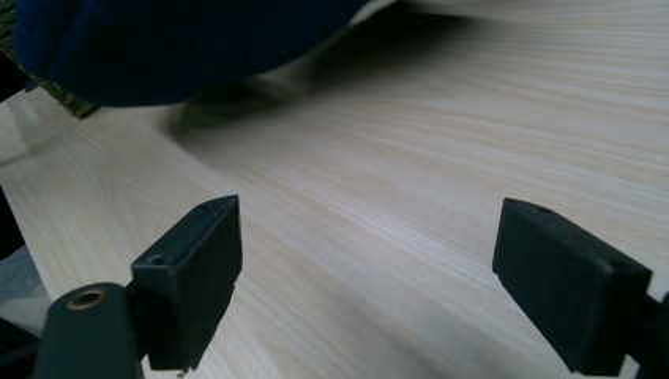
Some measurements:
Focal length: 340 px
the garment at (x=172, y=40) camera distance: 20.2 cm
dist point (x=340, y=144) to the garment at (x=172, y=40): 11.7 cm
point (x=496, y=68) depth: 21.3 cm
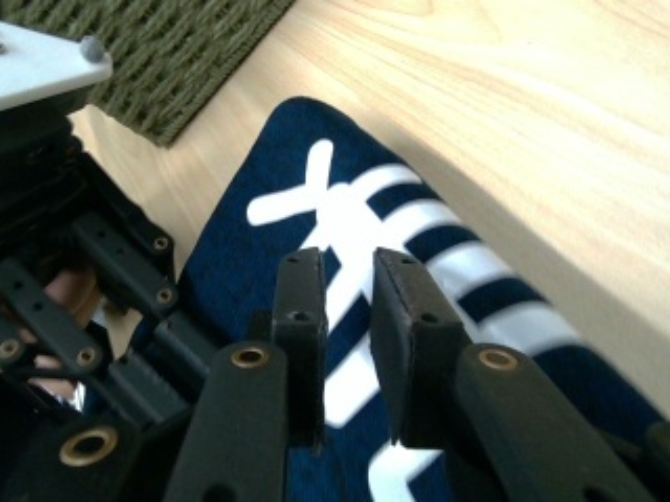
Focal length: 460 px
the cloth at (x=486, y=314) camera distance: 10.0 cm
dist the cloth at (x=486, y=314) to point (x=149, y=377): 10.6 cm
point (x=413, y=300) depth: 8.0 cm
